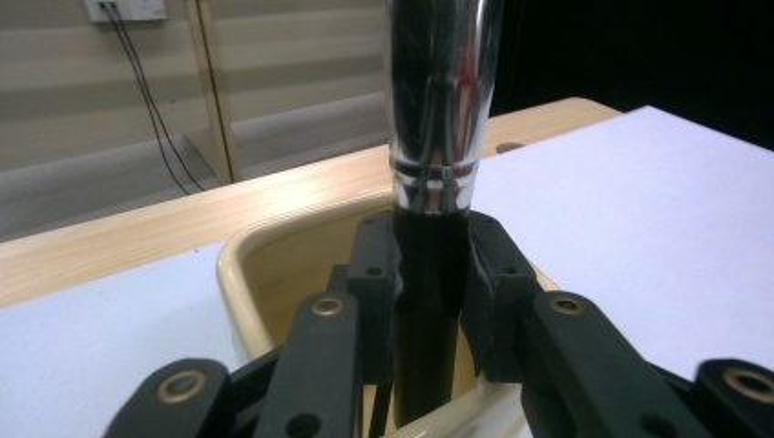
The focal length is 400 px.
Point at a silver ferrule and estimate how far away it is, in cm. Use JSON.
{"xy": [442, 41], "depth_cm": 6.5}
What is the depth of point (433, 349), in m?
0.09
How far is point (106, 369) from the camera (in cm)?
19.5
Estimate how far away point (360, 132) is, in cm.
180.0
